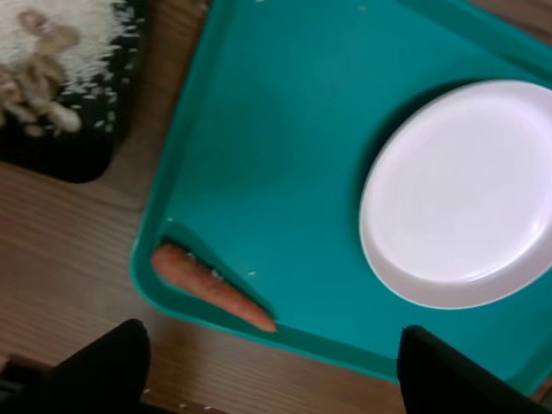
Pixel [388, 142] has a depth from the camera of 28 centimetres.
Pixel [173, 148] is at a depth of 27 centimetres.
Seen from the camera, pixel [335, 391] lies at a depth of 38 centimetres.
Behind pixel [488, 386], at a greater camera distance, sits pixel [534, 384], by 31 centimetres.
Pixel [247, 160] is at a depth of 28 centimetres.
